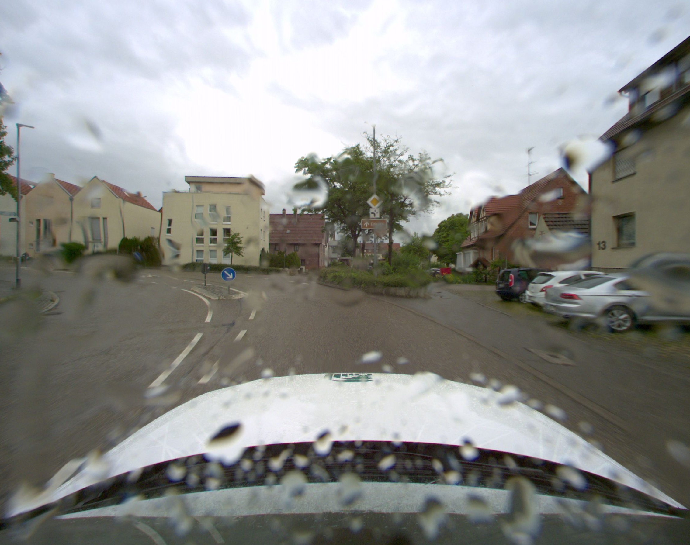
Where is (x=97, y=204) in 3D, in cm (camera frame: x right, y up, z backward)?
(-3045, 828, -3588)

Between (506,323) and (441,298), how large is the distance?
7.12m

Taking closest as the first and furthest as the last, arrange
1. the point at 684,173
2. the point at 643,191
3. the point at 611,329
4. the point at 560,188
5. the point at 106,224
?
the point at 611,329, the point at 684,173, the point at 643,191, the point at 560,188, the point at 106,224

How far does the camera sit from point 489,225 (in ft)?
98.7

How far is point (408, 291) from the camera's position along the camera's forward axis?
1373cm

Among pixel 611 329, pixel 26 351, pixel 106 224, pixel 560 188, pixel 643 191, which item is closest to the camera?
pixel 26 351

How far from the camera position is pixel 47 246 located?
35.6 meters

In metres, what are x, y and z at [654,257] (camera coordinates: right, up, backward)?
(11.34, 0.56, -10.85)

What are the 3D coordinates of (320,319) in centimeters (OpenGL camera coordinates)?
(-66, -122, -794)

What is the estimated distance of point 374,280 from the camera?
44.5 feet

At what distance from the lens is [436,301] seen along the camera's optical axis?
1254 cm

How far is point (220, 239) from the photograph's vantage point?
122 feet

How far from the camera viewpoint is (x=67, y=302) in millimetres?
12127

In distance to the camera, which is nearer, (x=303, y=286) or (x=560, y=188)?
(x=303, y=286)

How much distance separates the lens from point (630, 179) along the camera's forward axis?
11.9 metres

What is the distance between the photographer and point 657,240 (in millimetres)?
10675

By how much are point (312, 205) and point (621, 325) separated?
1992 cm

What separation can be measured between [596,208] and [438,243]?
3963cm

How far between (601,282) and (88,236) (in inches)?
1867

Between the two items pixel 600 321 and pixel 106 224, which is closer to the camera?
pixel 600 321

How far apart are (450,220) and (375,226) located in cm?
4325

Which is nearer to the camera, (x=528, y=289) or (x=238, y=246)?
(x=528, y=289)

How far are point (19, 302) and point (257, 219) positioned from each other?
2925 centimetres
